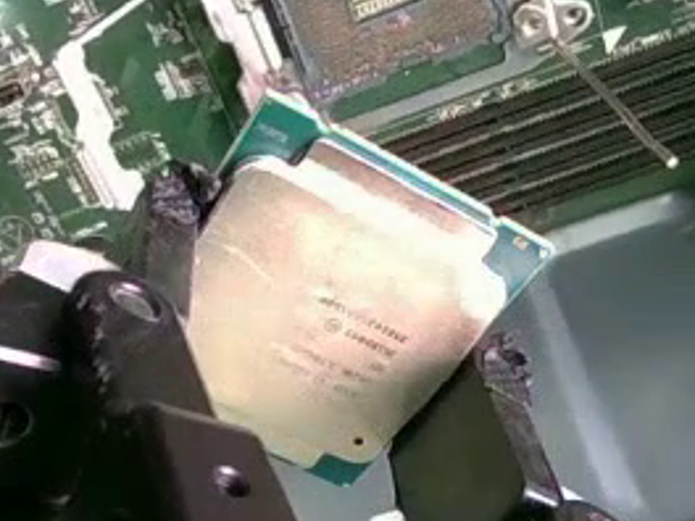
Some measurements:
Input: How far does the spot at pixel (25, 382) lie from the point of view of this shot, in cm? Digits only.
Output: 10.5
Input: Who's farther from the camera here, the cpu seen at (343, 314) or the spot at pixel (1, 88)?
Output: spot at pixel (1, 88)
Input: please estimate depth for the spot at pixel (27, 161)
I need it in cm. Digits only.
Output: 31.4
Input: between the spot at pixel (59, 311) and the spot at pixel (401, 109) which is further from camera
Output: spot at pixel (401, 109)
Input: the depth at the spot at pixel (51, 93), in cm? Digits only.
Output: 30.5
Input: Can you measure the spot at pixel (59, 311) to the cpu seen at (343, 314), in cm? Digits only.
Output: 4.5
